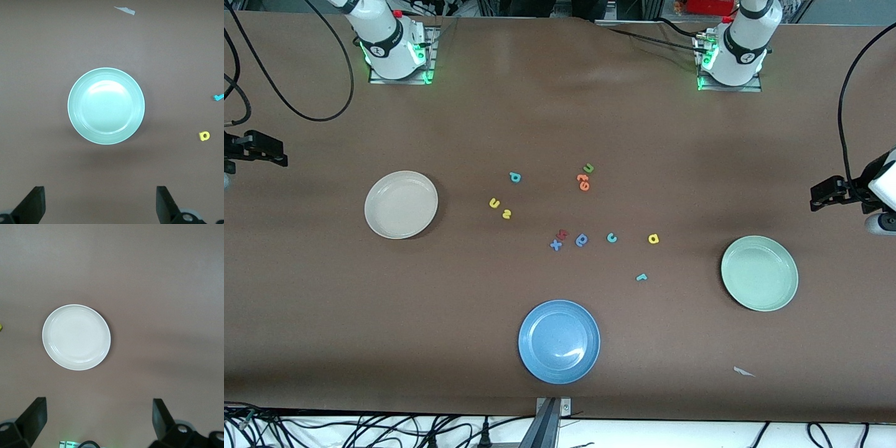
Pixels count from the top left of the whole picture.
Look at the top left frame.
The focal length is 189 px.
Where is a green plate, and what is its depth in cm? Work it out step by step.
Pixel: (105, 106)
Edges: (67, 106), (144, 106)
Apparent size = 144 - 67 = 77 px
Actual size ≈ 19.8 cm
Distance = focal length × actual size / apparent size = 189 × 19.8 / 77 = 48.6 cm
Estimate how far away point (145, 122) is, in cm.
51.3
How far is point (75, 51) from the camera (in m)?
0.490
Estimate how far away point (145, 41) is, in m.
0.487
